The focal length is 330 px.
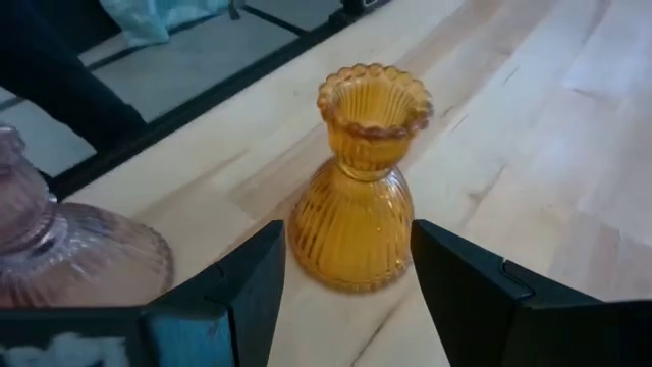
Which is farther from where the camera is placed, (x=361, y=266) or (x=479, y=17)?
(x=479, y=17)

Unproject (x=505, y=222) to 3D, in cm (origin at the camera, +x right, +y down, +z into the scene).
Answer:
(10.2, 2.2, 18.4)

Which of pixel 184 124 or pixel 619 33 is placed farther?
pixel 619 33

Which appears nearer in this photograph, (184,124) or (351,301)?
(351,301)

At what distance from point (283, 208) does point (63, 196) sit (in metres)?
0.128

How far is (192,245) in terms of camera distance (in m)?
0.172

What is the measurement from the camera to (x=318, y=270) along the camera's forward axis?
15.8 cm

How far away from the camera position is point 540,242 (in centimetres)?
17.7

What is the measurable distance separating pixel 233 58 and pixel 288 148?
1.742 metres

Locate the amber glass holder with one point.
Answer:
(359,184)

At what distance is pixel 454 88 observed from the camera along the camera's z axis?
0.860 feet

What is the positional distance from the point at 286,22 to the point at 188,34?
58.1 centimetres

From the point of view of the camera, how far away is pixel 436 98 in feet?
0.831

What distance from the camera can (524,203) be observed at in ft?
0.633

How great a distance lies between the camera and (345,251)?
0.475 feet

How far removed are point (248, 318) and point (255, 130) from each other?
175mm

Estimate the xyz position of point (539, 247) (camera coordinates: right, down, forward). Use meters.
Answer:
(0.115, 0.034, 0.175)

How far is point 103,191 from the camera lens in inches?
7.56
